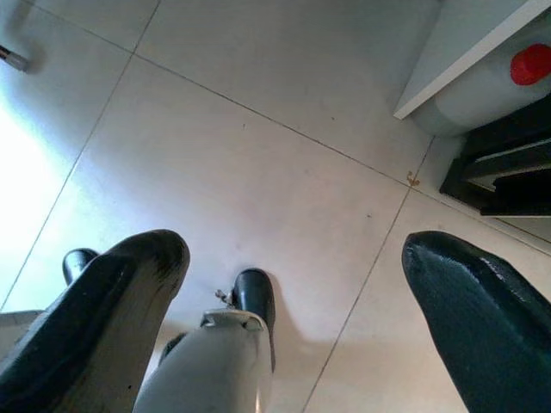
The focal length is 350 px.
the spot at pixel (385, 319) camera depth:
65 cm
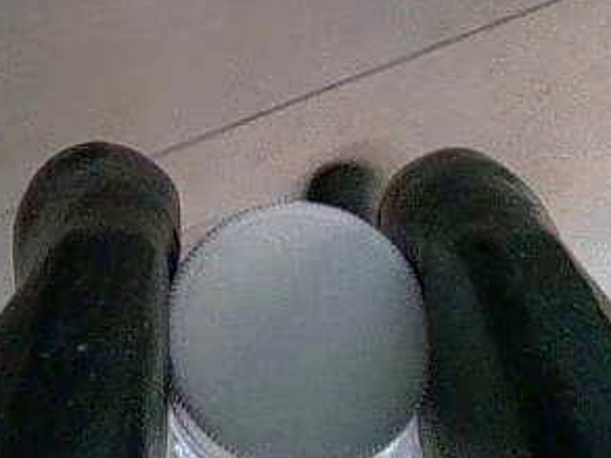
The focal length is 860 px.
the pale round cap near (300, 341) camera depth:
8 cm
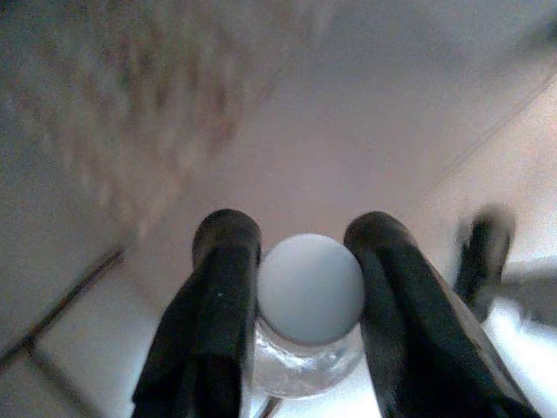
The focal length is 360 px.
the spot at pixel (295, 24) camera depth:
62 cm
